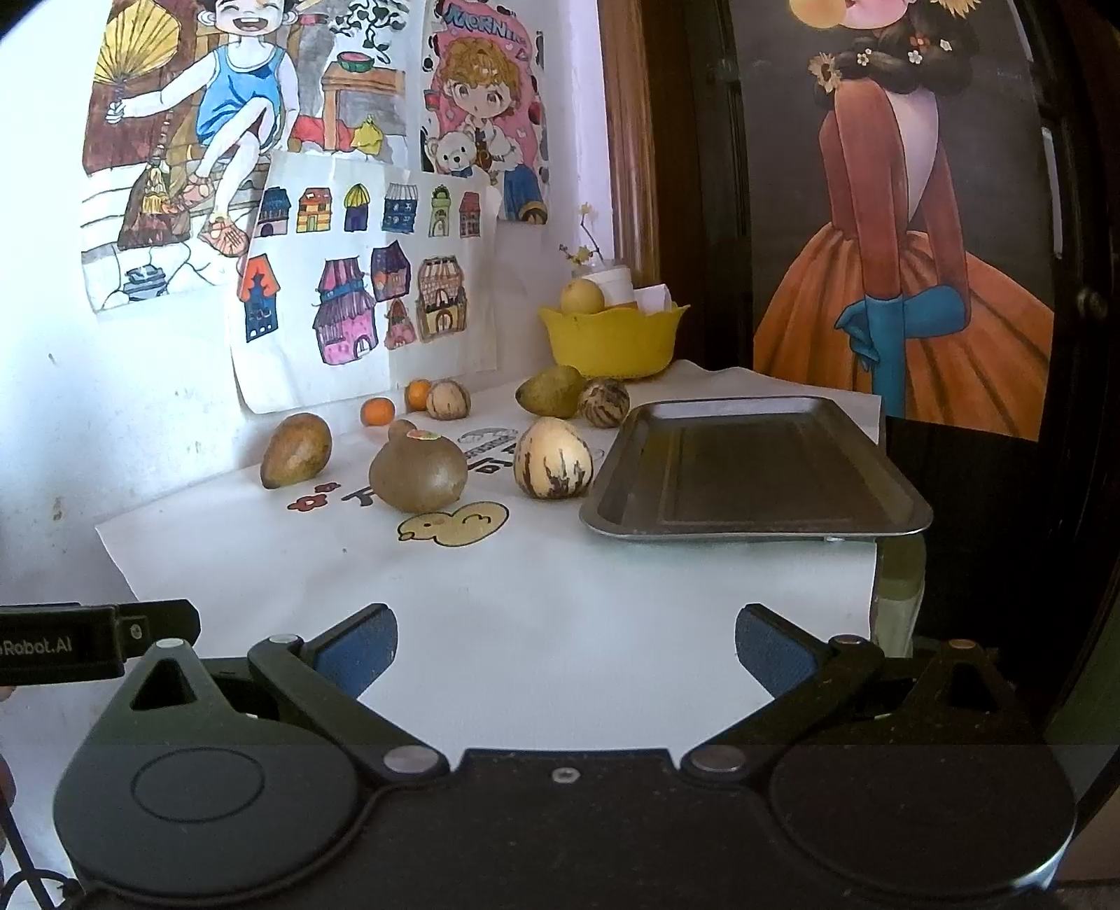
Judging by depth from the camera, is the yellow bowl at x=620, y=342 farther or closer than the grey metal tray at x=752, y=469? farther
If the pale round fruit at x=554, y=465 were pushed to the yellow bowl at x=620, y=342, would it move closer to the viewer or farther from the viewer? farther
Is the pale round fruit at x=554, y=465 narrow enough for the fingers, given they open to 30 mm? no
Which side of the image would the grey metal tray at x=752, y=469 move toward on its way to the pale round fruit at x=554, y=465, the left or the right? left
